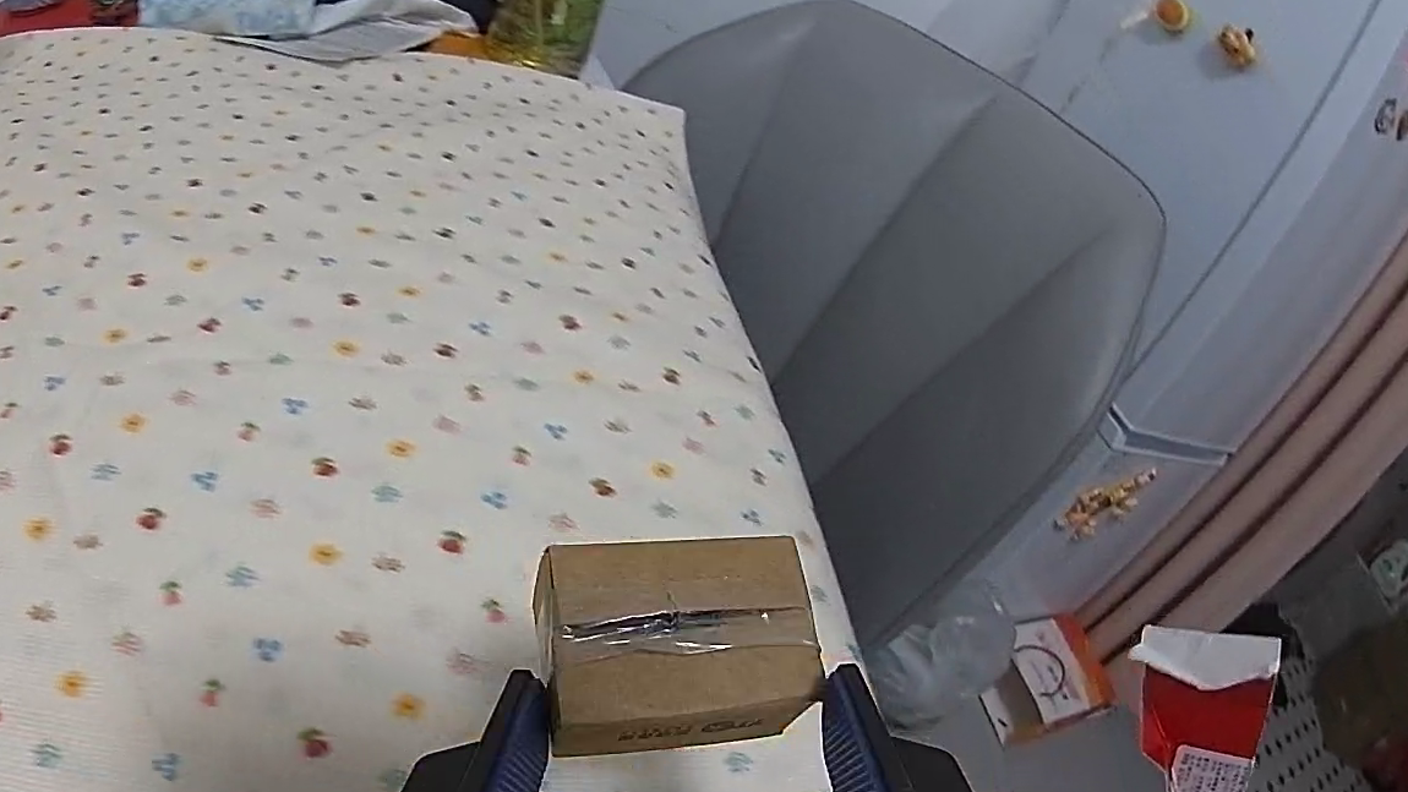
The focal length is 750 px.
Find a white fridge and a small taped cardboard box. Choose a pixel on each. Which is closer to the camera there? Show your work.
White fridge: at (1289, 169), depth ≈ 63.2 cm
Small taped cardboard box: at (664, 644), depth ≈ 11.9 cm
Comparison: 11.9 < 63.2
Answer: small taped cardboard box
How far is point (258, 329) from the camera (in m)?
0.23
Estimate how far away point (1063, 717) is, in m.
1.18
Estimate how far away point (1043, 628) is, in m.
1.31
